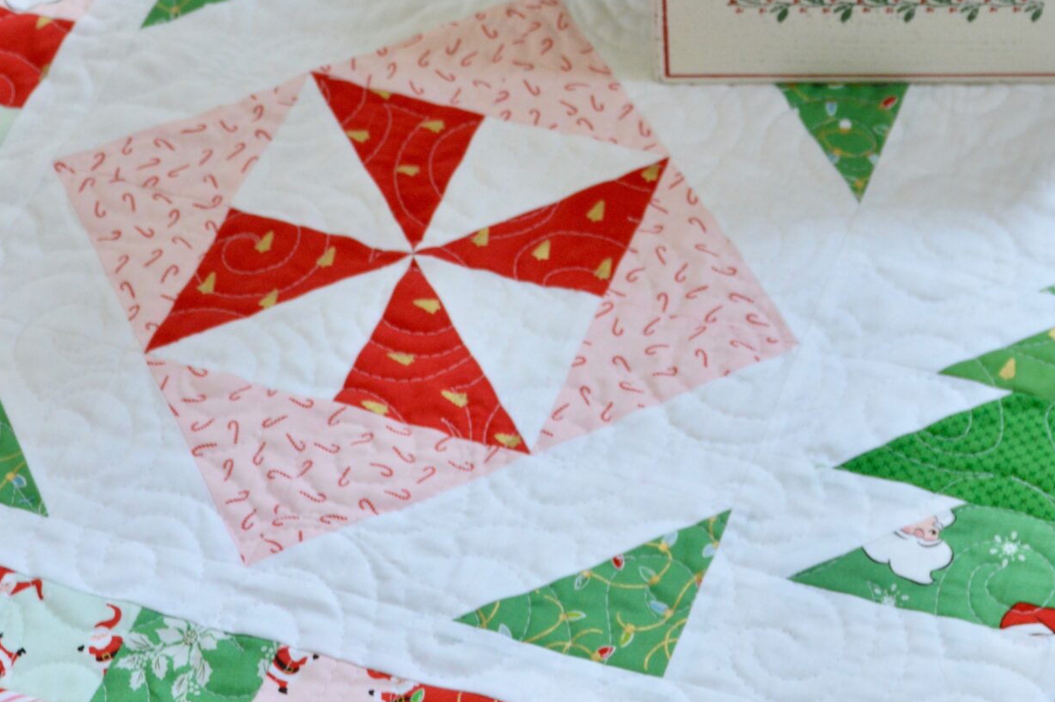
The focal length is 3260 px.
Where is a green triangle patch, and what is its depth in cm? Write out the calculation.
Position in the image: (614, 603)
Edges: (460, 623), (708, 568)
Span in pixels = sqrt((708 - 460)**2 + (623 - 568)**2) = 254 px
Actual span ~ 7.8 cm
Depth = focal length * actual span / span in pixels = 3260 * 7.8 / 254 = 100.1 cm
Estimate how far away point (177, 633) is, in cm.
99.2
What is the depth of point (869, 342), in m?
1.047
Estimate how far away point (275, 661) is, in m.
0.986
